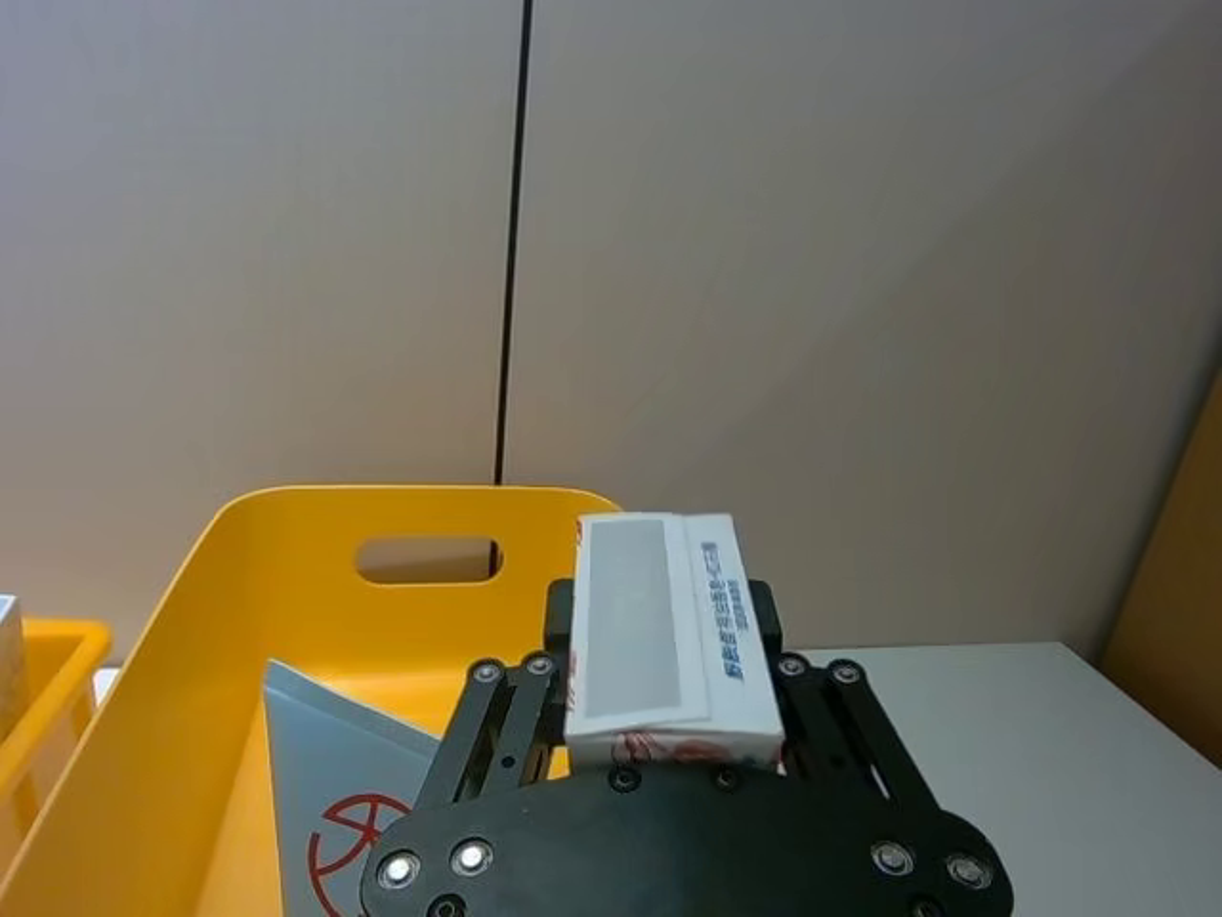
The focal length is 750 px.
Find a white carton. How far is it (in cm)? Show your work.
Position in the image: (669, 667)
Opposite edges: (571, 639), (758, 639)
Size in pixels = 758 - 571 = 187 px
Actual size ≈ 3.6 cm
Distance from the camera = focal length * actual size / size in pixels = 750 * 3.6 / 187 = 14.4 cm
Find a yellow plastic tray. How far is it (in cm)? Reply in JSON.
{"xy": [155, 826], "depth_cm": 25.4}
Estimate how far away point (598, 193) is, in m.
0.369
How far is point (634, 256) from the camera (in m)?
0.384
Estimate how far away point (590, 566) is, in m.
0.158
